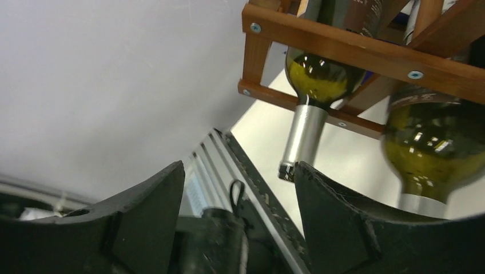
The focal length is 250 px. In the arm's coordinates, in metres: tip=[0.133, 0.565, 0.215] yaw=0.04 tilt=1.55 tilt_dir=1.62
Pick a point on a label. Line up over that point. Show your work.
Label: pixel (413, 94)
Spot straight below the gripper: (359, 238)
Error right in the picture ≈ 0.101 m
Error up in the picture ≈ 0.059 m
Picture right, in the arm's axes = (cos(yaw), sin(yaw)) = (cos(0.04), sin(0.04)) = (0.999, 0.040)
Picture up, in the arm's axes = (-sin(yaw), cos(yaw)) = (-0.040, 0.999)
Move = error right · picture right + error up · picture up = 0.101 · (0.999, 0.040) + 0.059 · (-0.040, 0.999) = (0.099, 0.063) m
Goal = tip + move = (0.133, 0.565) + (0.099, 0.063) = (0.232, 0.628) m
Length of the move = √(0.099² + 0.063²) = 0.117 m
Lined up before moving (within 0.02 m)? 0.117 ≥ 0.02, so no
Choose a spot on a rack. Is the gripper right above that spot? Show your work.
Rack: pixel (446, 31)
Spot straight below the gripper: (359, 238)
Error right in the picture ≈ 0.122 m
Error up in the picture ≈ 0.042 m
Picture right, in the arm's axes = (cos(yaw), sin(yaw)) = (cos(0.04), sin(0.04)) = (0.999, 0.040)
Picture up, in the arm's axes = (-sin(yaw), cos(yaw)) = (-0.040, 0.999)
Move = error right · picture right + error up · picture up = 0.122 · (0.999, 0.040) + 0.042 · (-0.040, 0.999) = (0.120, 0.047) m
Goal = tip + move = (0.133, 0.565) + (0.120, 0.047) = (0.253, 0.612) m
Length of the move = √(0.120² + 0.047²) = 0.129 m
Lined up (within 0.02 m)? 0.129 ≥ 0.02, so no
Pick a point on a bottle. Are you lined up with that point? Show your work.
Bottle: pixel (324, 79)
Spot straight below the gripper: (359, 238)
Error right in the picture ≈ 0.051 m (measured parallel to the ground, though from here the point appears left of the landing spot)
Error up in the picture ≈ 0.084 m
Picture right, in the arm's axes = (cos(yaw), sin(yaw)) = (cos(0.04), sin(0.04)) = (0.999, 0.040)
Picture up, in the arm's axes = (-sin(yaw), cos(yaw)) = (-0.040, 0.999)
Move = error right · picture right + error up · picture up = 0.051 · (0.999, 0.040) + 0.084 · (-0.040, 0.999) = (0.048, 0.086) m
Goal = tip + move = (0.133, 0.565) + (0.048, 0.086) = (0.181, 0.651) m
Length of the move = √(0.048² + 0.086²) = 0.098 m
Lined up (within 0.02 m)? 0.098 ≥ 0.02, so no
